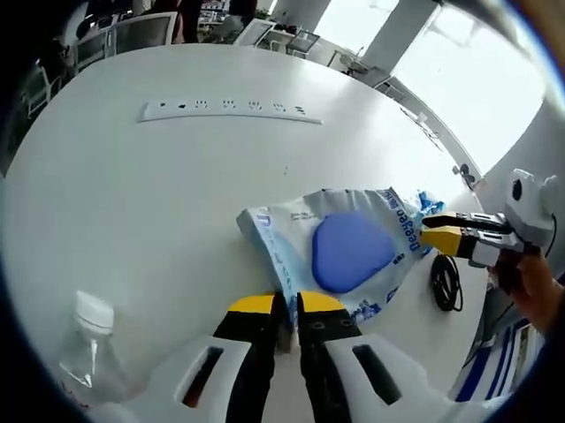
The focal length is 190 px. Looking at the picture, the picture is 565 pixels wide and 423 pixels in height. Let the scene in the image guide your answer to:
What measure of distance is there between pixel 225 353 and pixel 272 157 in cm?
19.4

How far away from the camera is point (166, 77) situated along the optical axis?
9.64 inches

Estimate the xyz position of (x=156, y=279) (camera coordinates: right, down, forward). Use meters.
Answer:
(-0.092, 0.049, 0.107)

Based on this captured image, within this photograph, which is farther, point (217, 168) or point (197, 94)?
point (197, 94)

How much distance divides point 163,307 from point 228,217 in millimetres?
92

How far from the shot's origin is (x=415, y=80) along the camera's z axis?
147.4cm

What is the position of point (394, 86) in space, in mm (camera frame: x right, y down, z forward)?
(1470, -1653, 1724)

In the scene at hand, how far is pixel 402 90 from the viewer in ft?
5.40

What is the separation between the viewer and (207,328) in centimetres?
10.3

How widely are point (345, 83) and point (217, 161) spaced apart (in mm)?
713

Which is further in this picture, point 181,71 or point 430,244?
point 181,71

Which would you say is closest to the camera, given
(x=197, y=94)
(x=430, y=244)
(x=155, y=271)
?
(x=155, y=271)

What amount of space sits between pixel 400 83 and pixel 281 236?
8.916ft

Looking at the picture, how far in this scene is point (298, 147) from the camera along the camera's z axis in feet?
0.78

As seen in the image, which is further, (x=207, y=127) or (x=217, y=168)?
(x=207, y=127)

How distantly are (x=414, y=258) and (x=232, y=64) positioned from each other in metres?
0.54

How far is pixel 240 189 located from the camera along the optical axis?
0.17 metres

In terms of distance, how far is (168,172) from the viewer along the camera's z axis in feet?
0.50

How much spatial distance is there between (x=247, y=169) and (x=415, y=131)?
0.91 metres

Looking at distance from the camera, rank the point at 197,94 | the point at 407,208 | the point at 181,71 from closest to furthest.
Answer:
1. the point at 407,208
2. the point at 197,94
3. the point at 181,71

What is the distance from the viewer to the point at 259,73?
1.163 ft

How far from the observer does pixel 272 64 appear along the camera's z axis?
17.26 inches

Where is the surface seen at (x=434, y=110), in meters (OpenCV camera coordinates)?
(1.800, -1.204, 1.415)
